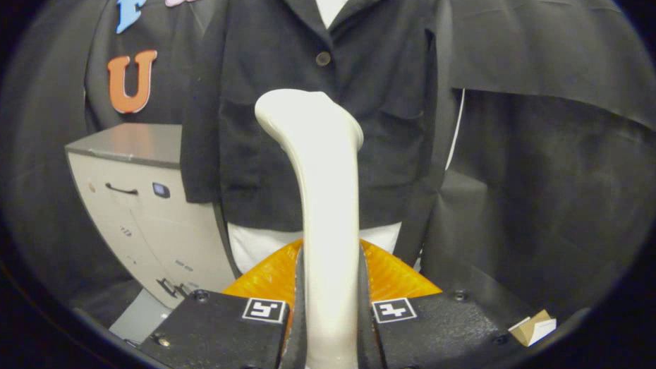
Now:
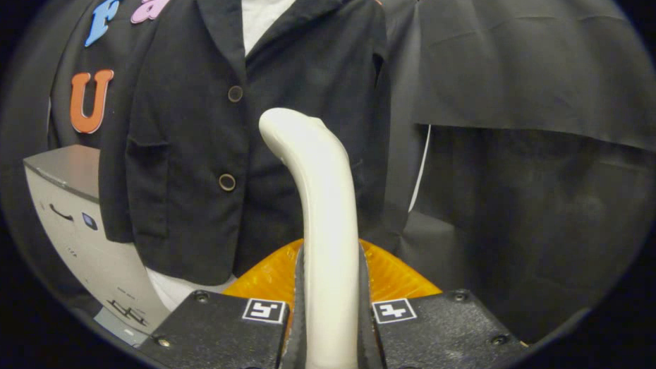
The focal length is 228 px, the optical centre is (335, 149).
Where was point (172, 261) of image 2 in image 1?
[260, 212]
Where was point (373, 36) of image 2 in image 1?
[423, 15]
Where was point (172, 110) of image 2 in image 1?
[265, 73]
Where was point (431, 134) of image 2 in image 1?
[465, 97]
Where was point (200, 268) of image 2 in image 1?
[289, 214]
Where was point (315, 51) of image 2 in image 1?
[382, 27]
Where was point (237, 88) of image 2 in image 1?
[324, 54]
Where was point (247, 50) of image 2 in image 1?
[327, 23]
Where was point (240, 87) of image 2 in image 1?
[328, 53]
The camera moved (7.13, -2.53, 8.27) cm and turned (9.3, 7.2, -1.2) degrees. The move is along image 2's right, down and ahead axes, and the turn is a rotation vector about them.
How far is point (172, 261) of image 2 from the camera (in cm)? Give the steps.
Match in image 1: (260, 212)
Lens distortion: too large to triangulate
Depth ≈ 22.4 cm
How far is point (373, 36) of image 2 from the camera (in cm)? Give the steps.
Match in image 1: (423, 15)
Lens distortion: too large to triangulate
Depth ≈ 33.2 cm
